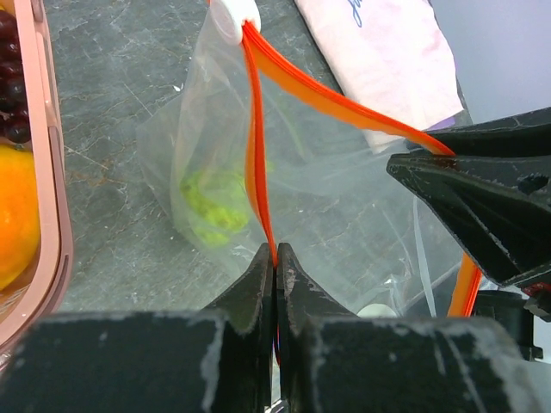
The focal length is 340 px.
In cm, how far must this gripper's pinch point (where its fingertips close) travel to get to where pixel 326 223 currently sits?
29.8

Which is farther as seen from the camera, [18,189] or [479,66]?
[479,66]

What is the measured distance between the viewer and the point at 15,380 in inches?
1.18

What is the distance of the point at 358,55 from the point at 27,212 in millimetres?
420

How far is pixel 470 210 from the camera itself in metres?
0.15

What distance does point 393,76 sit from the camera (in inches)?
19.07

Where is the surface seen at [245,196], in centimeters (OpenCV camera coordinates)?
(-4.0, -1.1, 38.8)

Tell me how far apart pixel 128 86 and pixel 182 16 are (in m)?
0.11

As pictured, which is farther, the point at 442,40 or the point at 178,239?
the point at 442,40

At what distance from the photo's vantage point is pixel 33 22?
0.17m

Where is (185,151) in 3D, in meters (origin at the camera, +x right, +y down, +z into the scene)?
(-0.104, -0.059, 0.365)

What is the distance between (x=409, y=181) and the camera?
16.9cm

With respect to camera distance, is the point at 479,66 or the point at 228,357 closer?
the point at 228,357

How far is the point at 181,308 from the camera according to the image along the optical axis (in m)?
0.34

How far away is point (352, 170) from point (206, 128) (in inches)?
8.29

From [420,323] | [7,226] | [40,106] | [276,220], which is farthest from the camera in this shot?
[276,220]

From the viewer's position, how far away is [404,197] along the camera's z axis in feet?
1.68

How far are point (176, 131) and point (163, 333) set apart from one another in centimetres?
35.8

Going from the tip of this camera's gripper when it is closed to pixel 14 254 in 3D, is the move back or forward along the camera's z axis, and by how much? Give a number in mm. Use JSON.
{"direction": "forward", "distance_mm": 94}

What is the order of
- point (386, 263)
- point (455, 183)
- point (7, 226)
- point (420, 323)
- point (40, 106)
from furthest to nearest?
point (386, 263) > point (7, 226) > point (40, 106) > point (455, 183) > point (420, 323)

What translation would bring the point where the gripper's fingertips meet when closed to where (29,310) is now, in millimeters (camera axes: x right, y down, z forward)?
(-111, 28, 1)

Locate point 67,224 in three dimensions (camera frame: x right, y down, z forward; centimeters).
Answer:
(-10.6, 0.9, 16.5)

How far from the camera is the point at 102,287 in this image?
1.029ft

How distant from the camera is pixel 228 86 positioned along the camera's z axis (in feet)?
1.30

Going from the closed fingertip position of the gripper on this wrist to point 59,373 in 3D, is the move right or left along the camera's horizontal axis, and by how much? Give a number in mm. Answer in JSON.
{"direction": "left", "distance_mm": 18}

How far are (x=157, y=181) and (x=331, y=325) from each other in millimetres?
344

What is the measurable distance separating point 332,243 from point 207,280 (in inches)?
6.71
